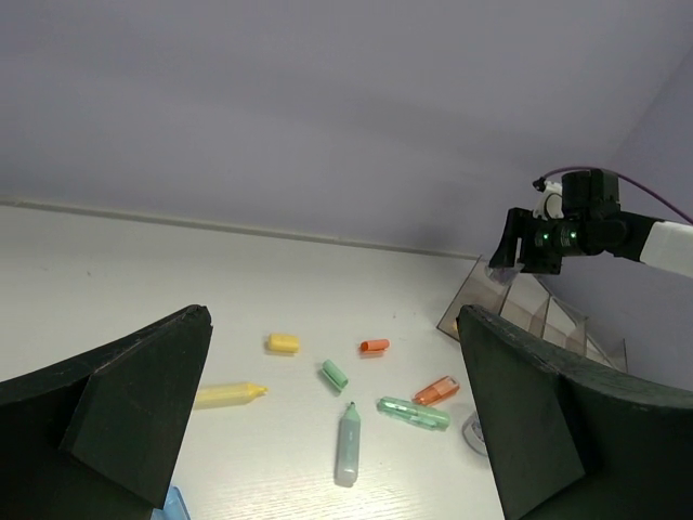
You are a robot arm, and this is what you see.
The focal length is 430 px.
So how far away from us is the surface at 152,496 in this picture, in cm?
10.8 cm
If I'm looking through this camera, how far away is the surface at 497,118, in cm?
79.7 cm
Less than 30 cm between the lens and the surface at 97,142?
no
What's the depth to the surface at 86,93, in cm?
59.5 cm
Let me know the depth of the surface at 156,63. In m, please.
0.594 m
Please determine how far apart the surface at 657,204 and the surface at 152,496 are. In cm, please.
99.5 cm
